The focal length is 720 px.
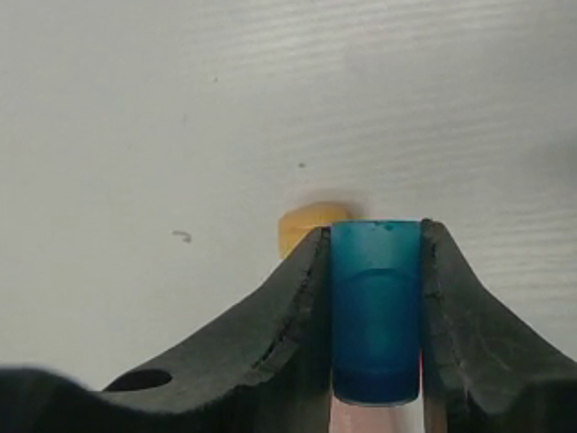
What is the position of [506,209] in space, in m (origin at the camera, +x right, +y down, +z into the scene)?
(0.063, -0.002, 0.203)

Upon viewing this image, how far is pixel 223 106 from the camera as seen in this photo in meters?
0.243

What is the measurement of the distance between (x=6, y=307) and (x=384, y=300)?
0.247 m

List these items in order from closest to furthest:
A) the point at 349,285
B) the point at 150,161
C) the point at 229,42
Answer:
the point at 349,285, the point at 229,42, the point at 150,161

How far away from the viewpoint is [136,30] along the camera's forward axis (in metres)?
0.252

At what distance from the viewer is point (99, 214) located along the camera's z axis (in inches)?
11.25

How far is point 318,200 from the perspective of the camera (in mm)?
235

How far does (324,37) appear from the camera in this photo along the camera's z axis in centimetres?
21.7

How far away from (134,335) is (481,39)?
0.179m

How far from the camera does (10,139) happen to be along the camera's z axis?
11.74 inches

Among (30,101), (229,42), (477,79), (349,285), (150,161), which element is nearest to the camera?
(349,285)

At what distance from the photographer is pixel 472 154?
20.4 centimetres

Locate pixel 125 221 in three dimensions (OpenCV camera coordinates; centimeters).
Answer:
(-5.9, 0.1, 28.1)

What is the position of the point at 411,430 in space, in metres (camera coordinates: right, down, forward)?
(0.041, 0.071, 0.243)

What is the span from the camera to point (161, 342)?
29.0cm

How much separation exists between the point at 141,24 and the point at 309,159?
0.247 feet

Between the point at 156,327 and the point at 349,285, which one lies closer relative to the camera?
the point at 349,285

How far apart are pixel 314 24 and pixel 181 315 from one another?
122 mm

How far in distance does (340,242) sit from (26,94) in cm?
19.8

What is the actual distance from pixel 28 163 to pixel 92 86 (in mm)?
48

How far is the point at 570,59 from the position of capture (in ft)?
0.595

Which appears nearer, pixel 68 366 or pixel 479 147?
pixel 479 147

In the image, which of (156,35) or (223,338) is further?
(156,35)
